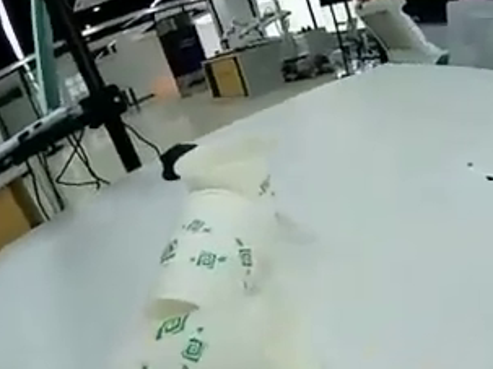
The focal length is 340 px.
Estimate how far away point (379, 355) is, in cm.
16.3
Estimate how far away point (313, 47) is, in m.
4.41
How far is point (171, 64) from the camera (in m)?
5.13
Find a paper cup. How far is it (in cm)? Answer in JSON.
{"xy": [233, 166], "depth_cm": 23.1}
